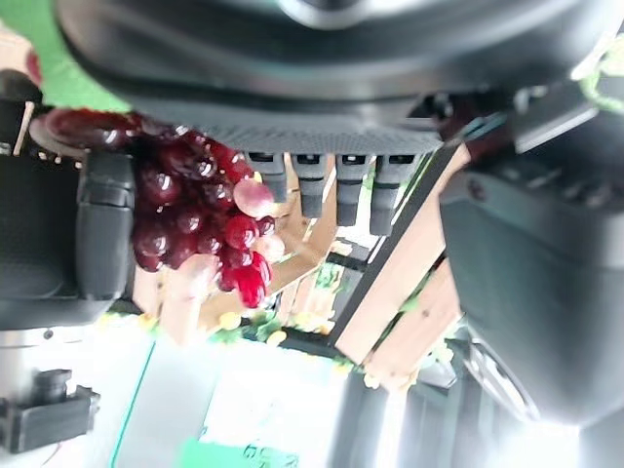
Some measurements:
### Camera distance of the spot at (20, 65)?
1) 4.4 centimeters
2) 17.2 centimeters
3) 8.7 centimeters
2)

### The spot at (479, 266) farther than the spot at (553, 61) by? (in cm)
2.5 centimeters

### What is the depth value of the spot at (286, 52)?
1) 4.8 centimeters
2) 3.3 centimeters
1)

### i need the depth for the spot at (497, 187)
1) 3.3 centimeters
2) 11.0 centimeters
3) 6.0 centimeters
3)

### From the camera, how far is the spot at (531, 318)?
1) 6.7 centimeters
2) 3.3 centimeters
3) 13.6 centimeters
1)

### What's the depth of the spot at (529, 298) in this frame?
1) 6.6 centimeters
2) 3.4 centimeters
1)

### Straight-line distance, the spot at (286, 52) to the spot at (20, 65)?
1) 3.7 centimeters
2) 22.8 centimeters
3) 6.8 centimeters
4) 12.5 centimeters
2)

